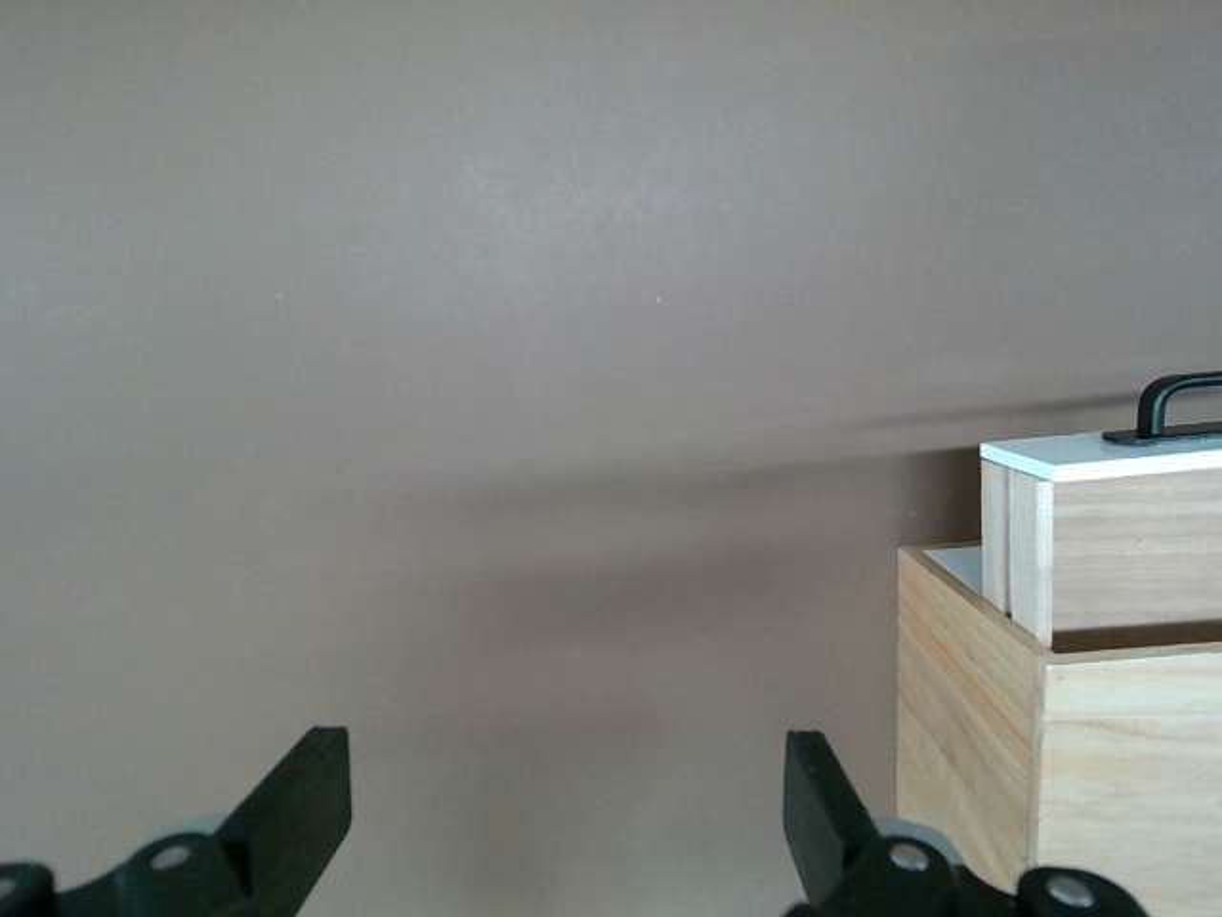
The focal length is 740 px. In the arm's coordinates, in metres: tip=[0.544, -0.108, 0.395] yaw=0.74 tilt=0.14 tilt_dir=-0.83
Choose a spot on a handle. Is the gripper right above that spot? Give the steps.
Handle: at (1152, 430)
Spot straight below the gripper: (603, 430)
Offset right in the image ≈ 0.320 m
Offset up in the image ≈ 0.018 m
Image right, in the arm's axes = (cos(yaw), sin(yaw)) = (cos(0.74), sin(0.74)) = (0.738, 0.674)
Image up, in the arm's axes = (-sin(yaw), cos(yaw)) = (-0.674, 0.738)
Move = offset right * image right + offset up * image up = 0.320 * (0.738, 0.674) + 0.018 * (-0.674, 0.738) = (0.224, 0.229) m
Goal = tip + move = (0.544, -0.108) + (0.224, 0.229) = (0.768, 0.121) m
Distance to move = sqrt(0.224^2 + 0.229^2) = 0.320 m
Lined up (within 0.02 m)? 0.320 >= 0.02, so no
